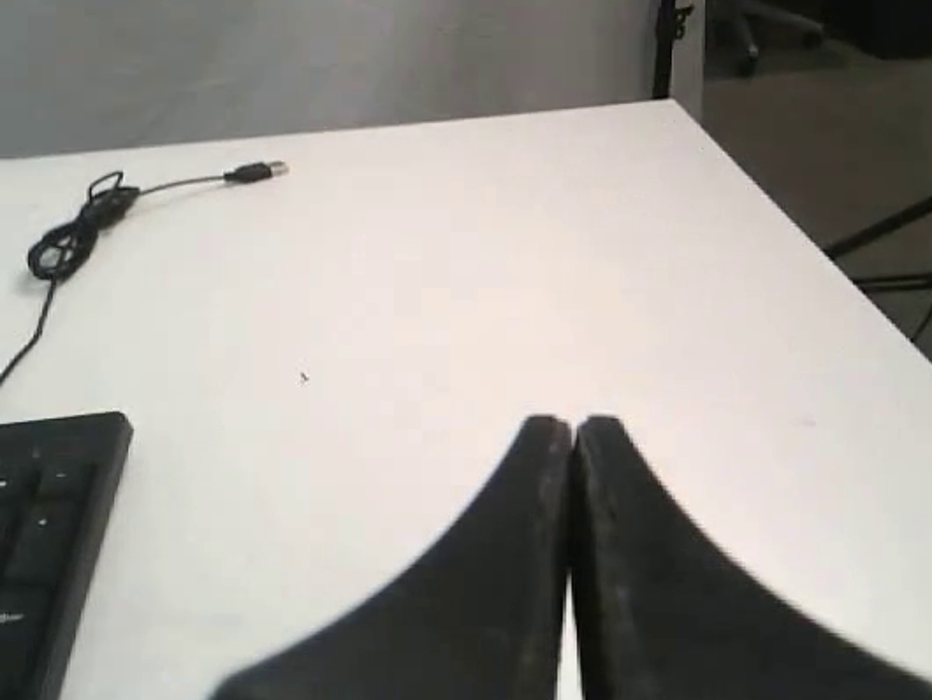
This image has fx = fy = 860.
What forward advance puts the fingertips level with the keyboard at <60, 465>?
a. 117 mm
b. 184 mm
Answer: b.
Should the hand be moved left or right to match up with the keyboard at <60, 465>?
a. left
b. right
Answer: a.
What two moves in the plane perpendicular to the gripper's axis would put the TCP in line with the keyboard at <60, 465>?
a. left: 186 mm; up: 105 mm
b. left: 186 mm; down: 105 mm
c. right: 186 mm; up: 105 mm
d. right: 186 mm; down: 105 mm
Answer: b.
